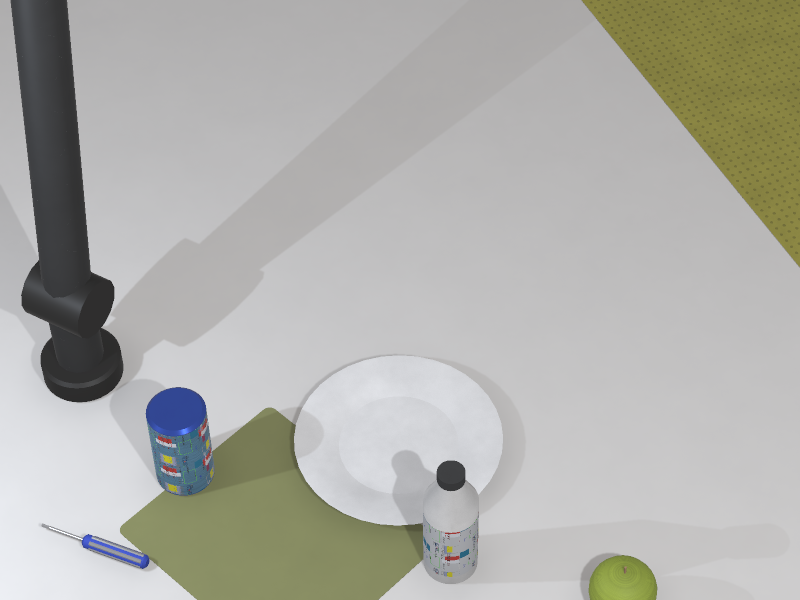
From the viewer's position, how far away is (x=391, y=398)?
2.51 meters

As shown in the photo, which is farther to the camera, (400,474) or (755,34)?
(755,34)

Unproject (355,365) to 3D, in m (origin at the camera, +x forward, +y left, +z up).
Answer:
(2.526, 0.052, -0.076)

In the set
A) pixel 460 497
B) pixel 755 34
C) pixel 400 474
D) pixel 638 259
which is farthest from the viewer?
pixel 755 34

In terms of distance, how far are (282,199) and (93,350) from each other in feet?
1.18

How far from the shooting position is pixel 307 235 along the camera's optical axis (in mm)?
2678

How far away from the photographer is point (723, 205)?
2.70m

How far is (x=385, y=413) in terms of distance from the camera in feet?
8.19

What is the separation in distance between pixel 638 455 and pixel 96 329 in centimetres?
63.0

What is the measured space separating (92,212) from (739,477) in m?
0.87

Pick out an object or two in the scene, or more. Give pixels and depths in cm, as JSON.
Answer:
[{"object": "screwdriver", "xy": [108, 549], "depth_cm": 237.1}, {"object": "bottle", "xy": [450, 525], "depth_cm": 226.6}]

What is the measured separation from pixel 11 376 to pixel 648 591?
794 mm

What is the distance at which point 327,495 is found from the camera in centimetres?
241.2

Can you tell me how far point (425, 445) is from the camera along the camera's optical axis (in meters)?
2.47

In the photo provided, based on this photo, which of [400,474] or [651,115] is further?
[651,115]

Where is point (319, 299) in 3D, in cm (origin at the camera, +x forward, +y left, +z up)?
(261.2, 9.7, 0.1)

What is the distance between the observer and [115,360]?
251.3 cm

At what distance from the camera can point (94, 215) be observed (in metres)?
2.70
